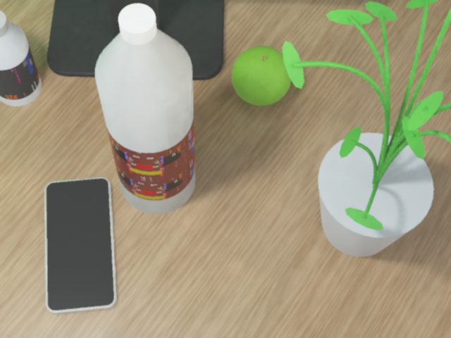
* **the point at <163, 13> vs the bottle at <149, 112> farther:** point at <163, 13>
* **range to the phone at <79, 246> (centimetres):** 88.1
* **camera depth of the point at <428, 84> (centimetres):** 99.3
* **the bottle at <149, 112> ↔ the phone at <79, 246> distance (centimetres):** 24.6
